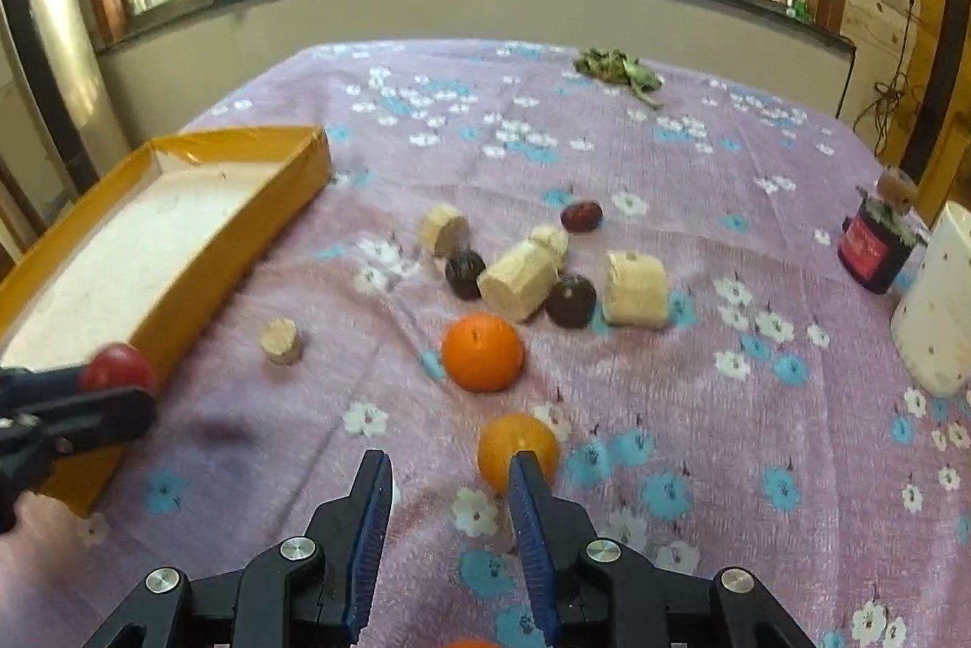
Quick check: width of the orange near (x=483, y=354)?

3.6 cm

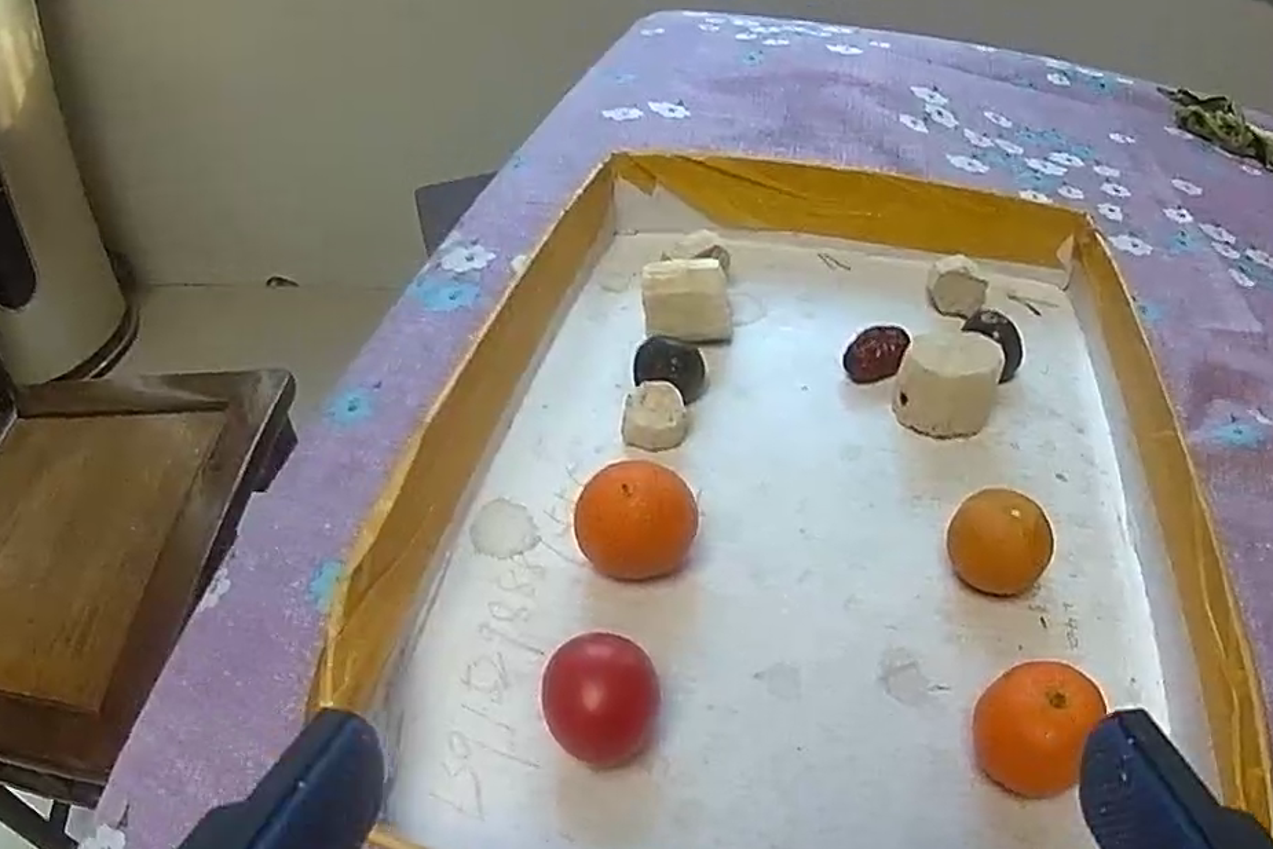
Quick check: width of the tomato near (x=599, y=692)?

2.8 cm

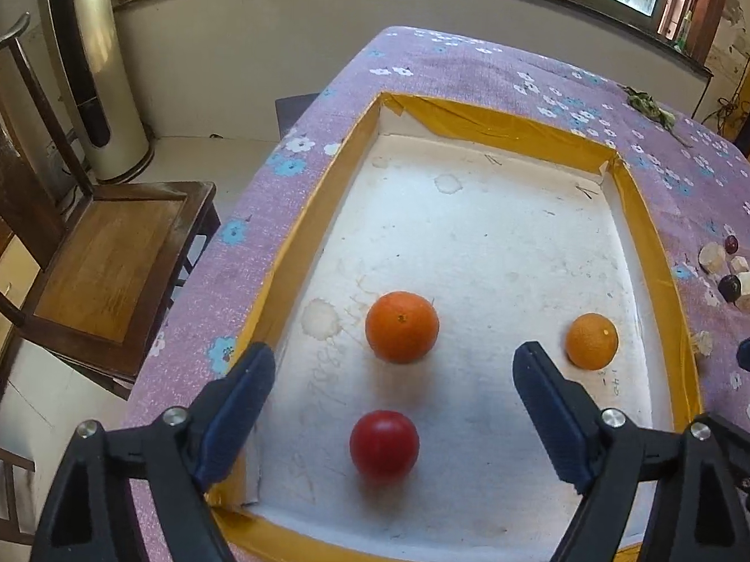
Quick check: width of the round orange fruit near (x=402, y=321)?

3.5 cm

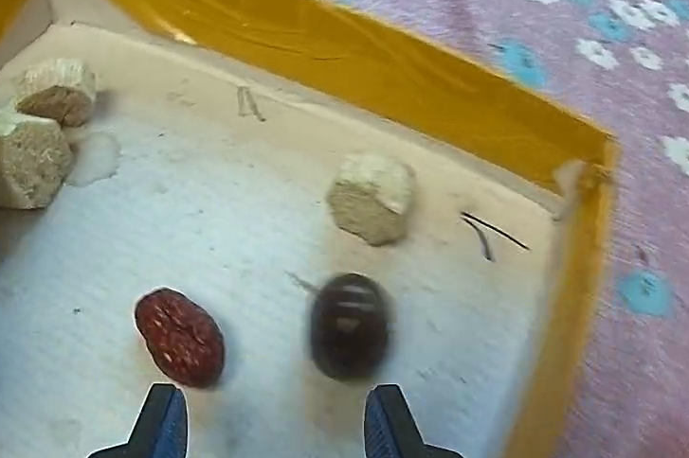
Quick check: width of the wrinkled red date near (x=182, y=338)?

1.9 cm

